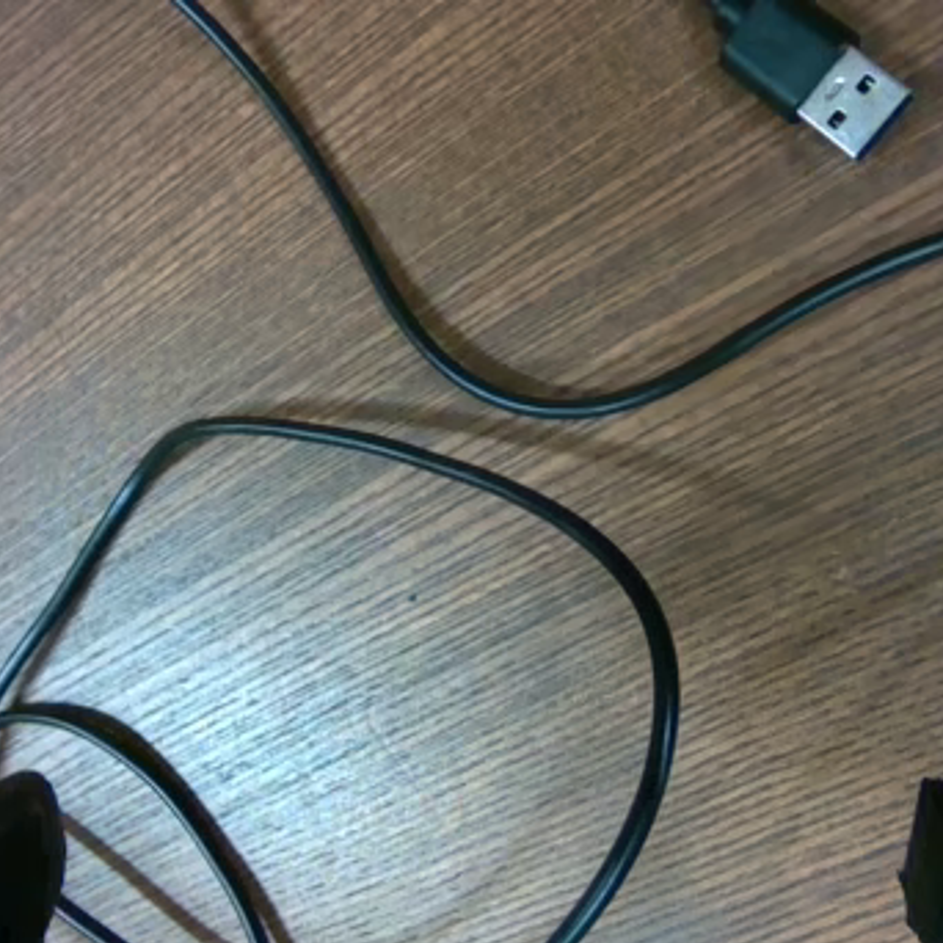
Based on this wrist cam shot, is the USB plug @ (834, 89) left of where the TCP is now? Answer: no
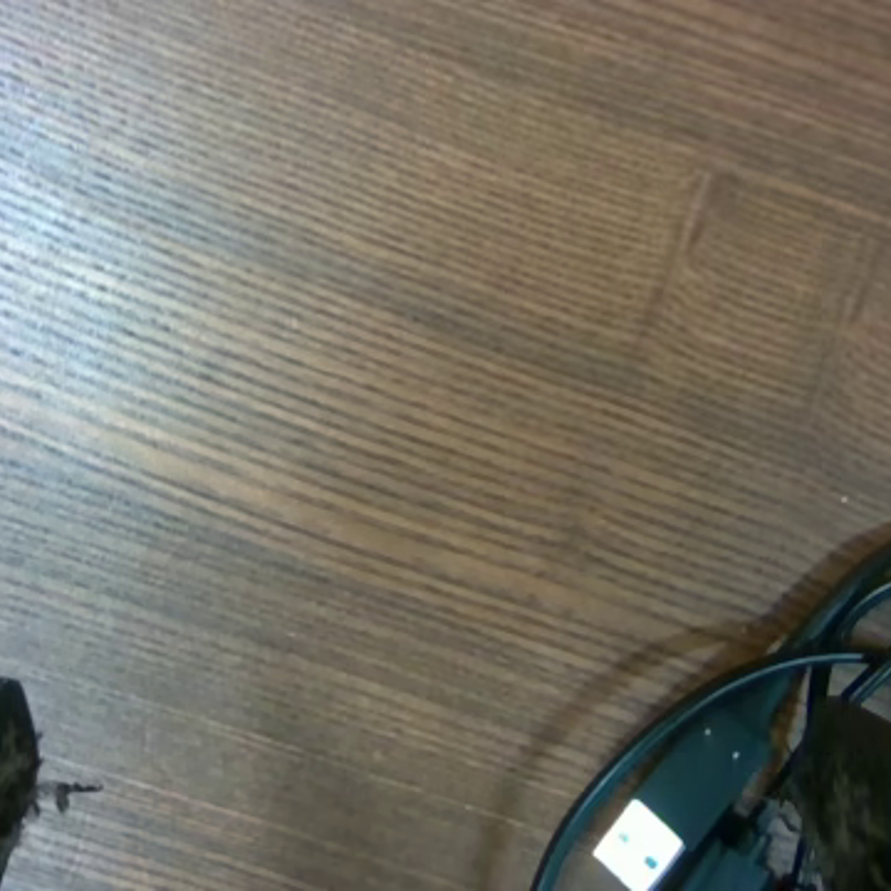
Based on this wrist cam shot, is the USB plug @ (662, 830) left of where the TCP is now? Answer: no
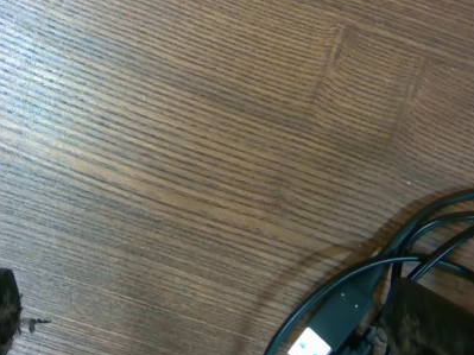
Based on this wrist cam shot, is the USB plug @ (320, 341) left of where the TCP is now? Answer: no
